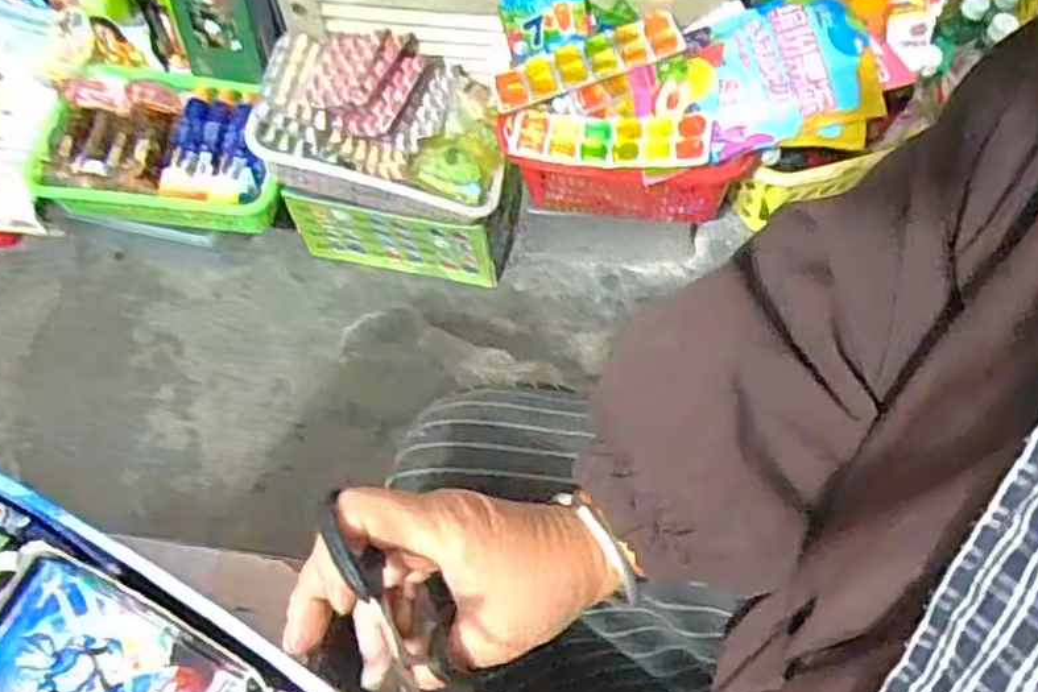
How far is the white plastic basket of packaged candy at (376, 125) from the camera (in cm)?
93.1
